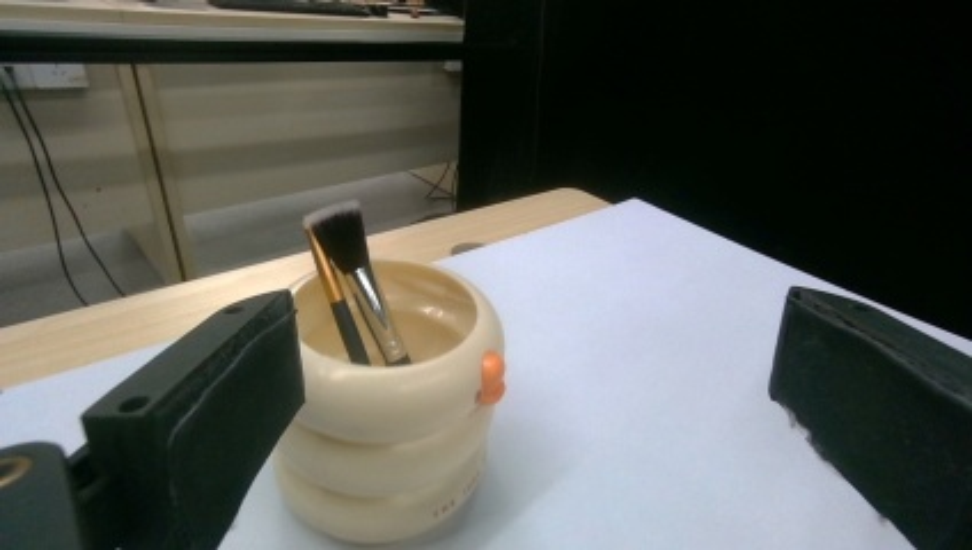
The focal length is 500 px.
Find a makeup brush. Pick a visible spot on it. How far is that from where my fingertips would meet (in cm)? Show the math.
Where the fingertips would meet: pixel (528, 307), depth: about 11.4 cm
Makeup brush: pixel (338, 232), depth: about 21.5 cm
Forward = object depth - fingertip depth = 21.5 - 11.4 = 10.1 cm
Right of the fingertips: about -7.4 cm
Down from the fingertips: about -2.6 cm
Distance = sqrt(forward^2 + right^2 + down^2) = sqrt(10.1^2 + (-7.4)^2 + (-2.6)^2) = 12.8 cm
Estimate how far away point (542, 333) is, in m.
0.368
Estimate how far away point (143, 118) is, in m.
1.142
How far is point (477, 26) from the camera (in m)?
1.323
